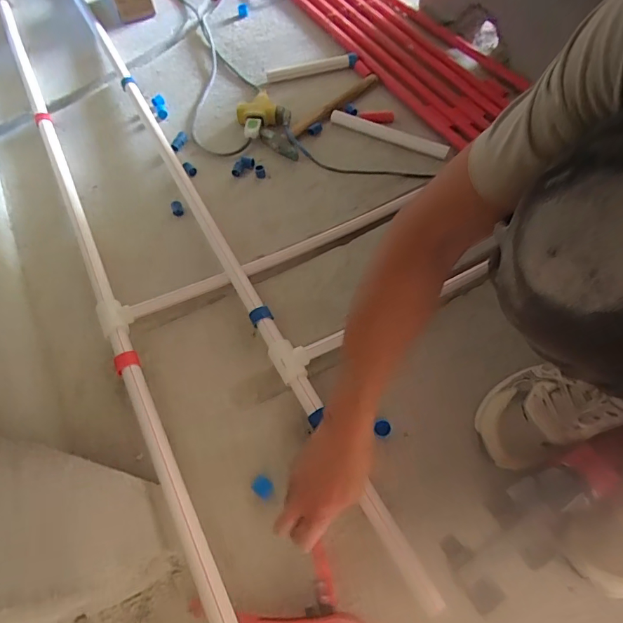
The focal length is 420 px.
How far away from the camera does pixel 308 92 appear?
94.7cm

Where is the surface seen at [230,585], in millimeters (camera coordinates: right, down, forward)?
(-97, 326, 497)

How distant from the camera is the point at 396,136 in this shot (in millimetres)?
864

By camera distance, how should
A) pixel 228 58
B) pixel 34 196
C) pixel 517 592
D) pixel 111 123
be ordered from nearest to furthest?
pixel 517 592 < pixel 34 196 < pixel 111 123 < pixel 228 58

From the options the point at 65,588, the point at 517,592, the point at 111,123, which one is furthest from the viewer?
the point at 111,123

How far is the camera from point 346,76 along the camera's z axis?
974 mm

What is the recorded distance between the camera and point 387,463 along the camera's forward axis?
554 mm

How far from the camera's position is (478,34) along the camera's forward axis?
104.1 cm

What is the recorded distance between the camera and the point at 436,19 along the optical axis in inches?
42.40

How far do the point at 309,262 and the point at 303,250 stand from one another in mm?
25

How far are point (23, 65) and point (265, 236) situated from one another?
829 mm

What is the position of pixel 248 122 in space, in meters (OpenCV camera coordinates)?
(-0.128, -0.384, 0.857)

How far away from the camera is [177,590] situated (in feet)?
1.620

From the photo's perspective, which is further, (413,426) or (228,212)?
(228,212)

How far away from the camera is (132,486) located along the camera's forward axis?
1.511ft

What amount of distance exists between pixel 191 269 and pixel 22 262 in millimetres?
291

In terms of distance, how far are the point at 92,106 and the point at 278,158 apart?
0.500 meters

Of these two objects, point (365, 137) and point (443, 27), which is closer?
point (365, 137)

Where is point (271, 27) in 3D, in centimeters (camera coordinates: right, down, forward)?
(-10.6, -74.5, 110.9)

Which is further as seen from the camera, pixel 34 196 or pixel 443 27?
pixel 443 27

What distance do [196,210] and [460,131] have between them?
55.5 cm

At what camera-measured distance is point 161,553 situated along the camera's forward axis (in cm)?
46.2

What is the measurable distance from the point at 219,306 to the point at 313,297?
15.8 centimetres
